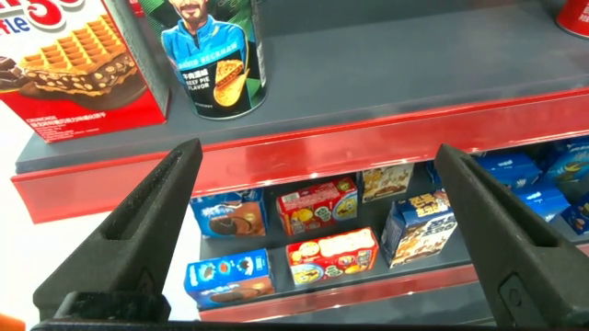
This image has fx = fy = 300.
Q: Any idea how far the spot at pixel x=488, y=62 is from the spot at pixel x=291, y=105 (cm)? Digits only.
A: 17.9
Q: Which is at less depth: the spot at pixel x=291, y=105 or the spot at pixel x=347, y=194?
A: spot at pixel x=291, y=105
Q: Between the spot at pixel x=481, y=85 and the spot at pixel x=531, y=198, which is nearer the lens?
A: spot at pixel x=481, y=85
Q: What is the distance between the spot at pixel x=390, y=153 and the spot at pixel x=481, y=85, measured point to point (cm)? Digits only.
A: 9.5
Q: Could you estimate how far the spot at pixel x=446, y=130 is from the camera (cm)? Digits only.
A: 22.6
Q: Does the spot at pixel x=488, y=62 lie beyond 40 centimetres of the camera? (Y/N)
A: N.
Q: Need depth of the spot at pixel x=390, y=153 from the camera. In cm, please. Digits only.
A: 23.0
